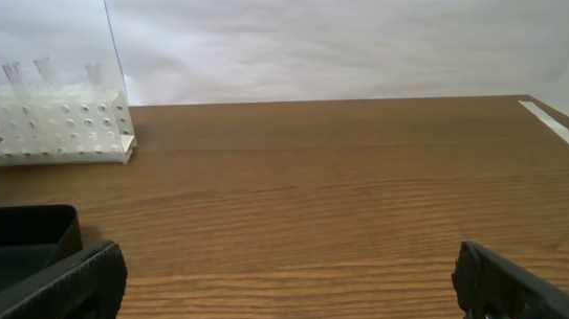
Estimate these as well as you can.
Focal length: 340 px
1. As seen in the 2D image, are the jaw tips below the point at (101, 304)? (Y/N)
N.
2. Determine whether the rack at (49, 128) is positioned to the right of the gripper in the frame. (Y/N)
N.
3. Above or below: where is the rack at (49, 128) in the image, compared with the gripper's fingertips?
Above.
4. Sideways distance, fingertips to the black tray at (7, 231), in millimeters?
Left: 272 mm.
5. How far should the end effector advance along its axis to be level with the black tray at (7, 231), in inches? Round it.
Around 5 in.
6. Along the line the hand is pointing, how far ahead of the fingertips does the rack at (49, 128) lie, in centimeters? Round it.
Around 29 cm.
